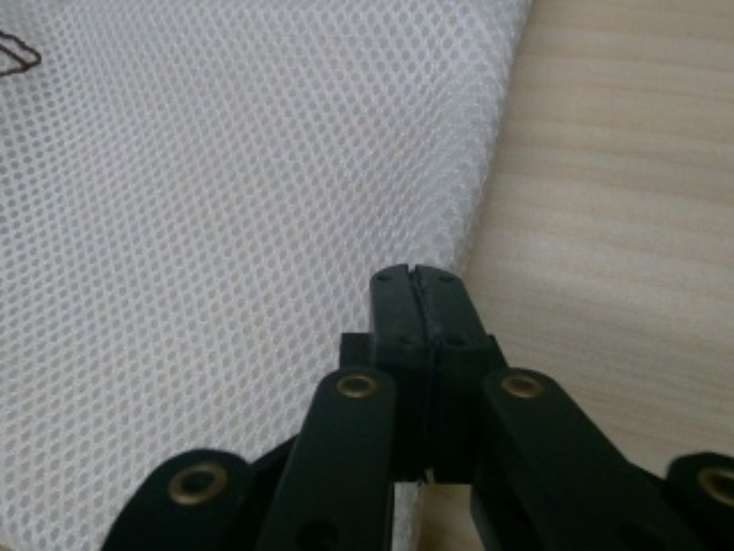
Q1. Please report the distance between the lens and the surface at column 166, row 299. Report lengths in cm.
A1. 14.5 centimeters

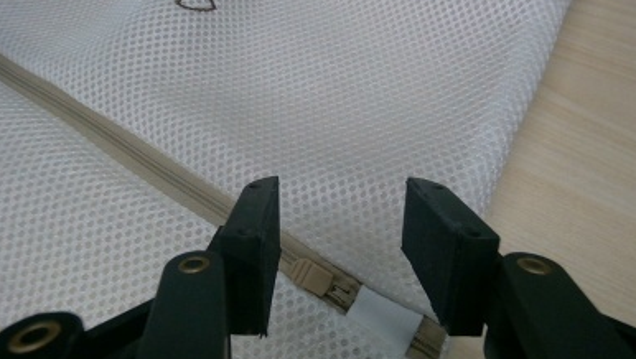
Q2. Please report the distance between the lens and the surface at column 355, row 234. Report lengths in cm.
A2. 14.6 centimeters

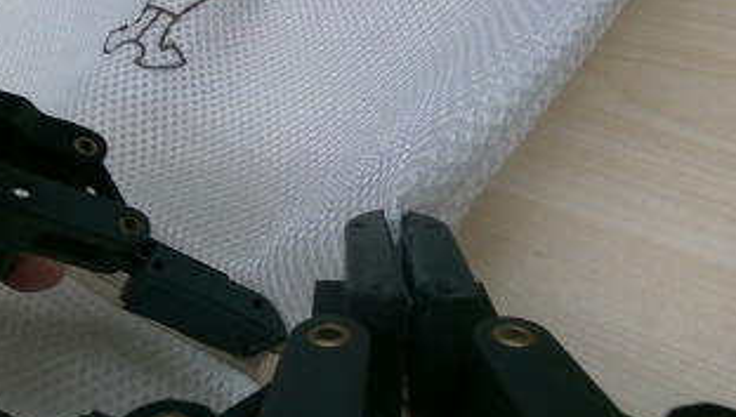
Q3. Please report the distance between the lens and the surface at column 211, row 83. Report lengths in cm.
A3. 21.4 centimeters

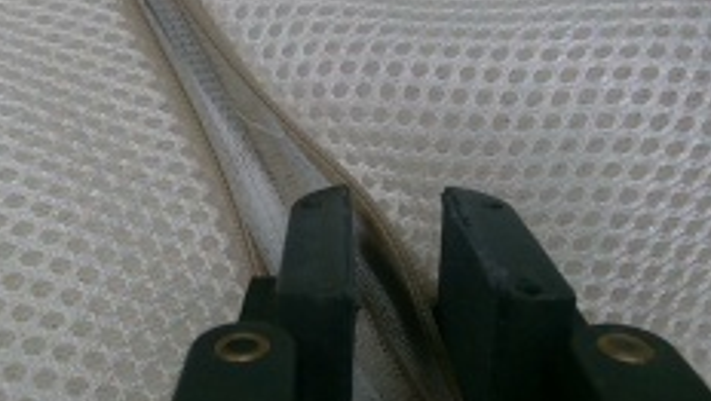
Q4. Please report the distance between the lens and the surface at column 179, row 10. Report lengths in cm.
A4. 12.8 centimeters

